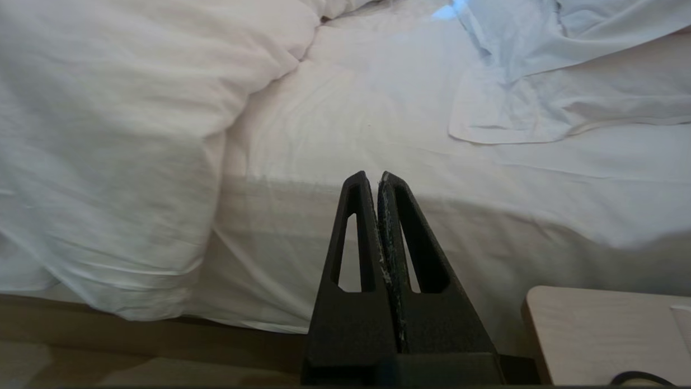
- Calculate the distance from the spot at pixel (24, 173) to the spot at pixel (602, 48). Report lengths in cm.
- 61.2 centimeters
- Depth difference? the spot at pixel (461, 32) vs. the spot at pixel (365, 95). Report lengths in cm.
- 27.6 centimeters
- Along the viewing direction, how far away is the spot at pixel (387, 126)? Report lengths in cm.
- 43.0 centimeters
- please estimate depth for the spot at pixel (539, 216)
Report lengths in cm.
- 35.2 centimeters
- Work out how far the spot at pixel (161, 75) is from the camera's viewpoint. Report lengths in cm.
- 34.9 centimeters
